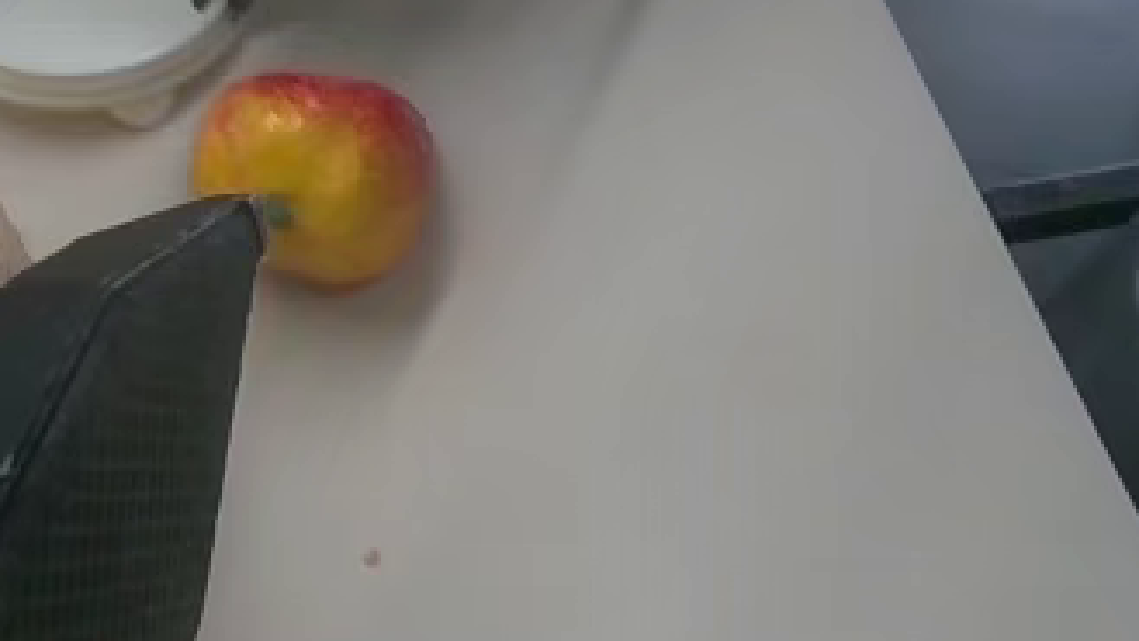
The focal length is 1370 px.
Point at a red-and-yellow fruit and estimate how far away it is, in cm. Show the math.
Position in the image: (334, 150)
Edge pixels: (196, 163), (429, 196)
Span in the image = sqrt((429 - 196)^2 + (196 - 163)^2) = 235 px
Real span ≈ 5.4 cm
Distance from the camera = focal length * real span / span in the image = 1370 * 5.4 / 235 = 31.5 cm
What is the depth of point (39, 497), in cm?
6.3
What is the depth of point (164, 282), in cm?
8.2
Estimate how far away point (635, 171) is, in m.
0.354
